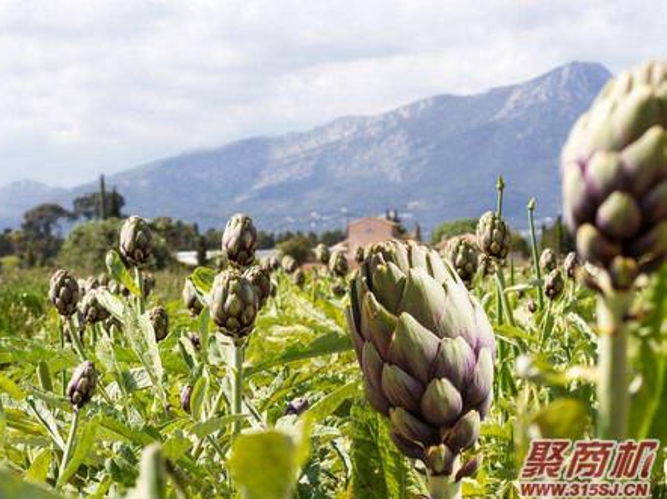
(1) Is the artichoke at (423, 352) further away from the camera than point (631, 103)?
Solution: yes
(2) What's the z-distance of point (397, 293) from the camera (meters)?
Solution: 0.721 m
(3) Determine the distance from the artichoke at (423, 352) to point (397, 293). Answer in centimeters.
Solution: 4.4 cm
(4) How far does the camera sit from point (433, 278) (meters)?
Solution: 0.735 m
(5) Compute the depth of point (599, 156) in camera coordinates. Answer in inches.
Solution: 20.7 in
